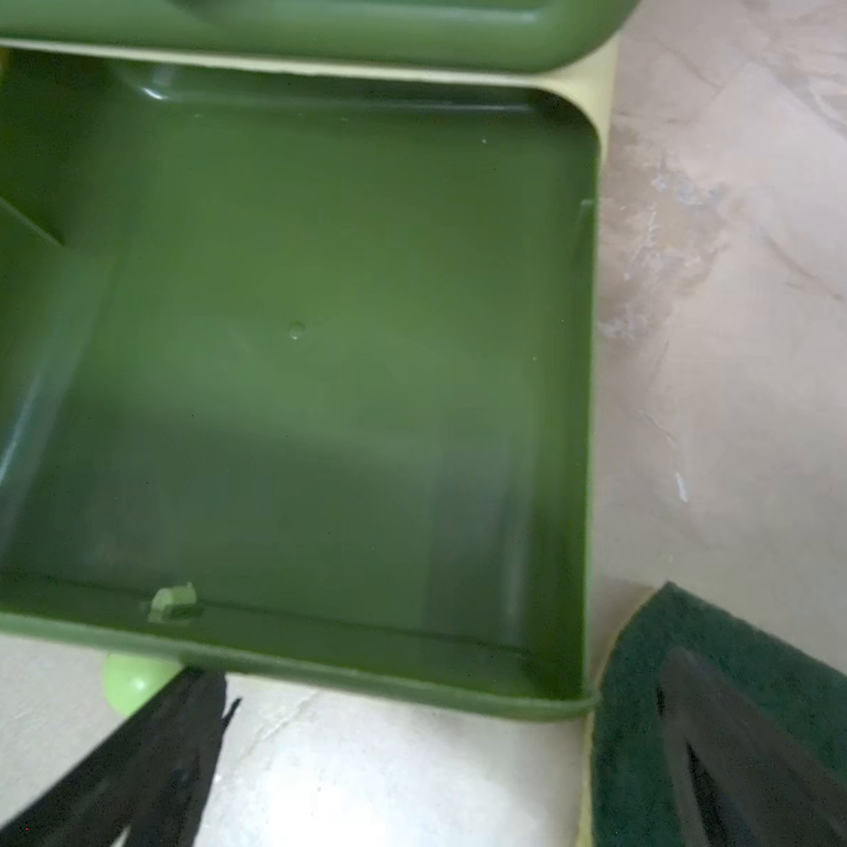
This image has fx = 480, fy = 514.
For the sponge near <796, 668>, what's the left/right correction for the gripper? Reply in plain English.

Should be 9 centimeters right.

Determine the lateral and vertical displacement of the end effector required to align it with the drawer near <291, 365> in the gripper's own frame. Reply in plain English.

5 centimeters left and 3 centimeters up, roughly.

How far into the scene is the sponge near <796, 668>, counting from the camera? Reply in plain English.

I'd estimate 13 centimeters.

How far does the TCP still need to travel forward to reach the level of the drawer near <291, 365>? Reply in plain English.

Close to 9 centimeters.

